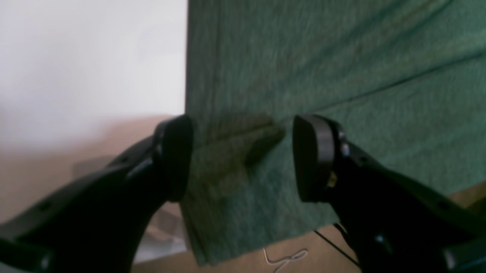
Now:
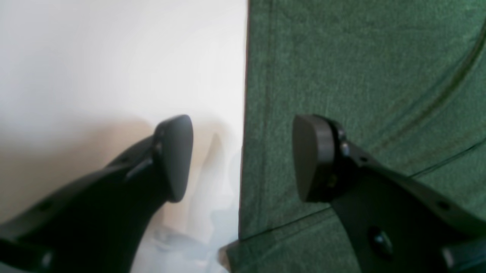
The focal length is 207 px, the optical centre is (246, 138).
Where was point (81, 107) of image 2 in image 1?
out of view
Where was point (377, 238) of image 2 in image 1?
on the gripper
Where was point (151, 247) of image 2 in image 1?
[57, 152]
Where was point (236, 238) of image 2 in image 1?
hidden
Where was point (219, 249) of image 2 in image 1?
hidden
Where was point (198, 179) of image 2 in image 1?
[123, 58]
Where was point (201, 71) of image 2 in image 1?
out of view
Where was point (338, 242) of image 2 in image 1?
hidden
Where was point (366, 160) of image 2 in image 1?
on the gripper
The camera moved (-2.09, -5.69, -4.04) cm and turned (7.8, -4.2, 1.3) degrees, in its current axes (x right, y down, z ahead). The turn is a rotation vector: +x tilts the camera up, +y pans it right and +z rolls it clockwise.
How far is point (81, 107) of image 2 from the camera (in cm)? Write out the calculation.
Match in image 1: out of view, so can't triangulate
Depth by eye ≈ 14.3 cm
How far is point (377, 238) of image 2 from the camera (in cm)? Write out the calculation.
Match in image 1: it moves with the camera, so can't triangulate
Depth by eye ≈ 6.8 cm
